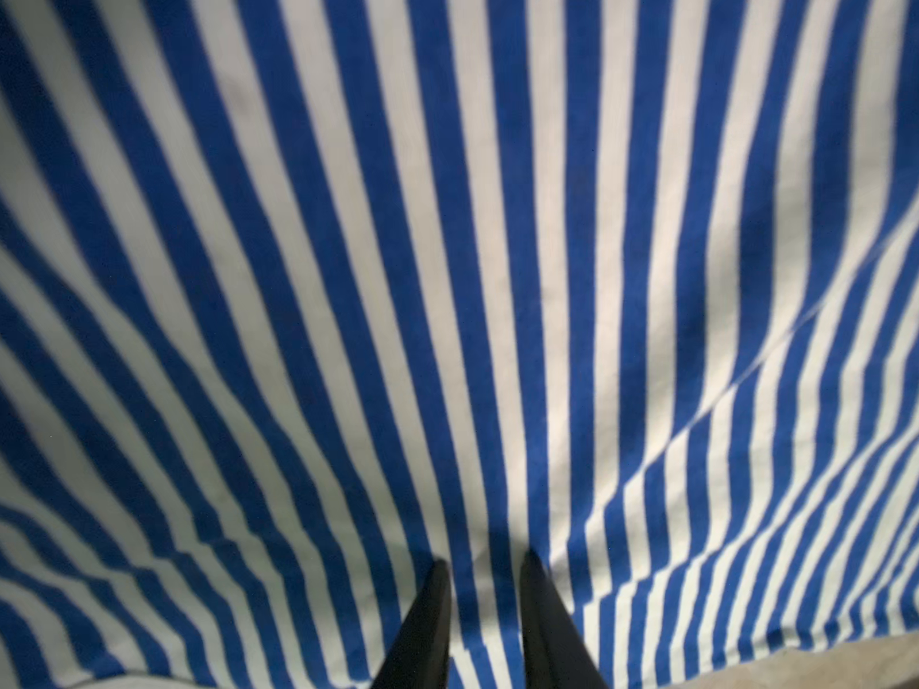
Query: Compute the lateral displacement of the striped cloth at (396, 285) from the center of the fingertips.
Result: From here, 15 millimetres to the left.
Query: Report the striped cloth's offset above or below the gripper's aim line in the end effector's frame.
Result: Around 67 millimetres up, I think.
